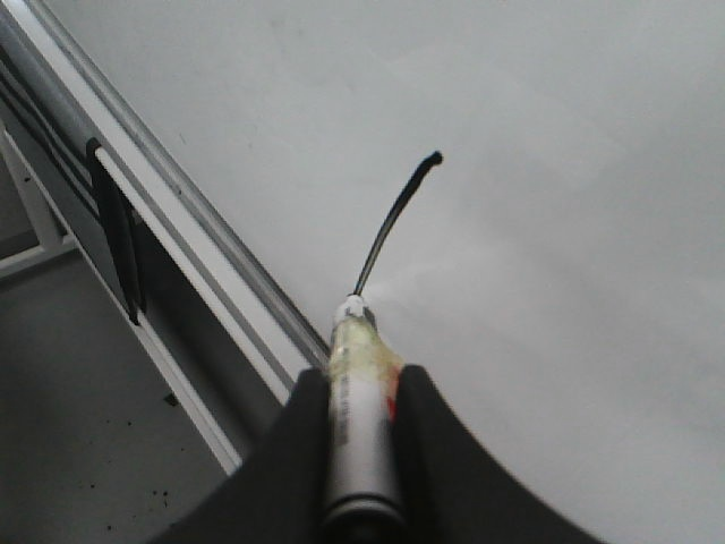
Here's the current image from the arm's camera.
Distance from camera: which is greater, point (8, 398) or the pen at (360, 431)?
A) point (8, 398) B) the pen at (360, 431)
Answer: A
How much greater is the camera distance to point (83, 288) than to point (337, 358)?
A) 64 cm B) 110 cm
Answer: B
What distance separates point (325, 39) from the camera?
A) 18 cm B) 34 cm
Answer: A
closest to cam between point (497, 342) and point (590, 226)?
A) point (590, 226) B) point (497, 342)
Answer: A
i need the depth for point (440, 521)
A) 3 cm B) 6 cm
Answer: B
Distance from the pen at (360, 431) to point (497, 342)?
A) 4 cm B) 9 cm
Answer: B
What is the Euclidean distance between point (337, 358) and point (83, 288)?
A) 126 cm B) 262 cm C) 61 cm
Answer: A
